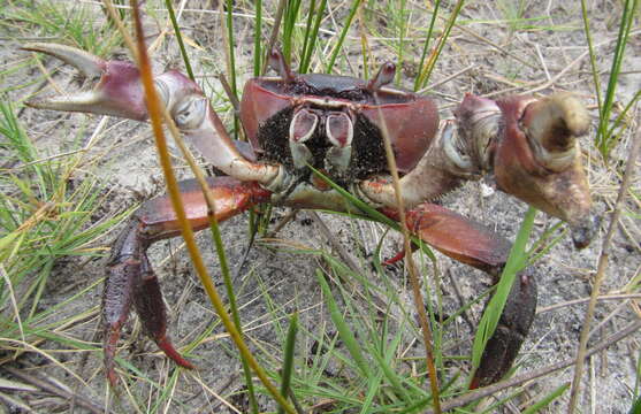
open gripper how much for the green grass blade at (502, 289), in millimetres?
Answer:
5 millimetres
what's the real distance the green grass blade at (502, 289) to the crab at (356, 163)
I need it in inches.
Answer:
3.5 inches
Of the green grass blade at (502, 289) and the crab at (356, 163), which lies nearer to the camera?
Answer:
The green grass blade
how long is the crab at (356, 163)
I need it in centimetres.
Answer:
23.6 centimetres
